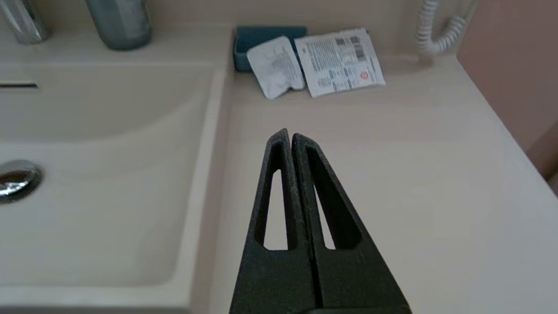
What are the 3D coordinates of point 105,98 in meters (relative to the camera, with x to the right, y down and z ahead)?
(-0.251, -0.085, 0.476)

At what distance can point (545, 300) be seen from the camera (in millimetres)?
307

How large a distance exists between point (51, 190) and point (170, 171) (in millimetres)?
174

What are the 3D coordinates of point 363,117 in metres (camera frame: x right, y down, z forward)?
(0.117, -0.055, 0.473)

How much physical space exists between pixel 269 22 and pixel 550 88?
1.937ft

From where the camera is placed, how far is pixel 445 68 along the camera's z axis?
1.824 feet

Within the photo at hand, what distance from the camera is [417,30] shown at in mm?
489

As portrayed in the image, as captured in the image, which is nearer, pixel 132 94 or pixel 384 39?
pixel 132 94

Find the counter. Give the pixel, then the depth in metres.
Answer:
[404, 178], 0.401 metres

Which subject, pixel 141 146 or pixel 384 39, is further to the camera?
pixel 384 39

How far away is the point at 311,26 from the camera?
21.17 inches

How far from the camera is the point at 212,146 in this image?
0.360 metres

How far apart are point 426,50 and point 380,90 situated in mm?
94

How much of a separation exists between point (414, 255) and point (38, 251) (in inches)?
16.48

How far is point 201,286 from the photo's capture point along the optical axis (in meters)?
0.285

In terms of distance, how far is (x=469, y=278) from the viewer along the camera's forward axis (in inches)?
12.58

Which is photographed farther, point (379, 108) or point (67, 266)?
point (379, 108)

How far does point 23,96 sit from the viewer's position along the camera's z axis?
1.542ft
